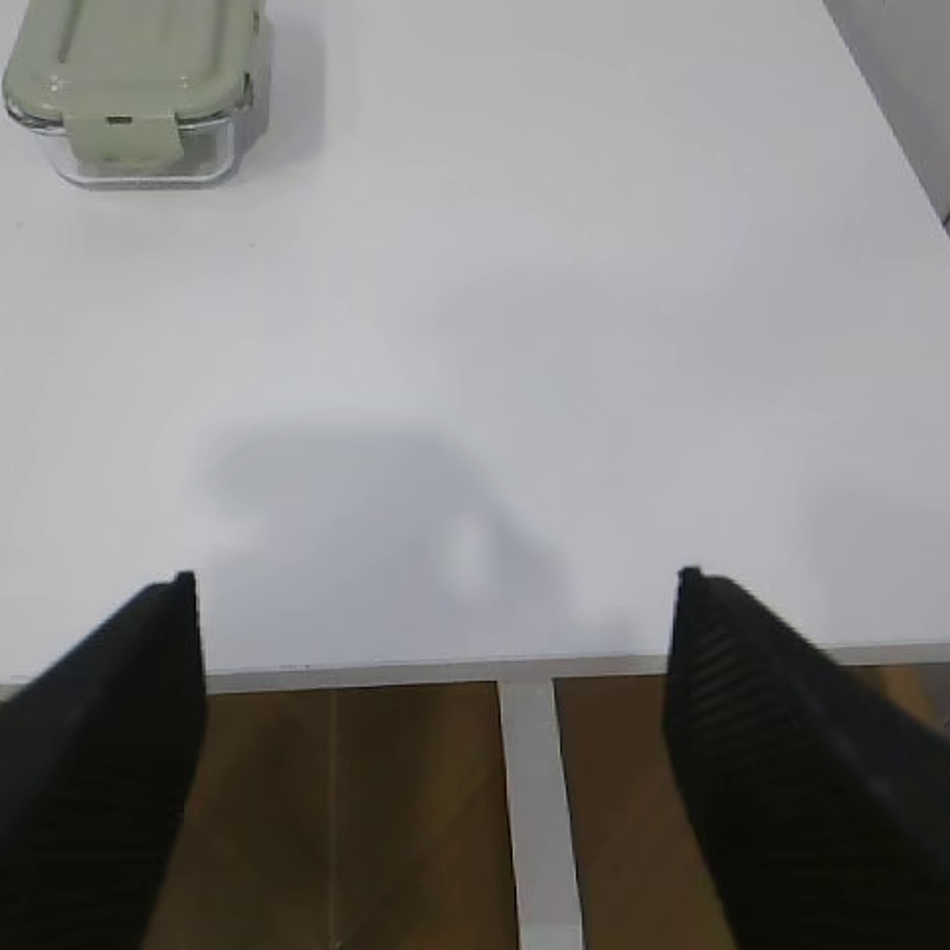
gripper advance to level with the box lid at pixel x=113, y=70: 32.7 centimeters
planar end effector move to the box lid at pixel x=113, y=70: left: 12.3 centimeters and up: 4.6 centimeters
